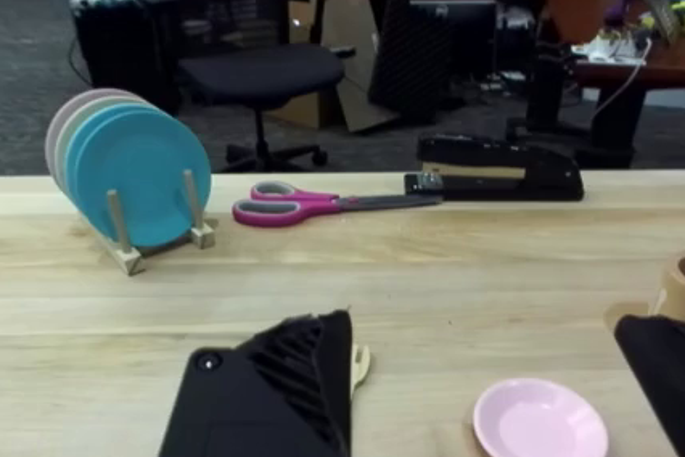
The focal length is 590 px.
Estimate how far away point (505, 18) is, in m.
3.238
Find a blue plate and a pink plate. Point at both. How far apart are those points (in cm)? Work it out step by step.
Blue plate: at (135, 155), depth ≈ 48.3 cm
Pink plate: at (539, 427), depth ≈ 36.3 cm
Offset in the image plane ≈ 35.4 cm
Depth offset = 48.3 - 36.3 = 12.0 cm
Total distance = √(offset in the image plane² + depth offset²) = √(35.4² + 12.0²) = 37.4 cm
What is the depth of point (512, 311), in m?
0.463
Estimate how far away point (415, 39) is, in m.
2.794
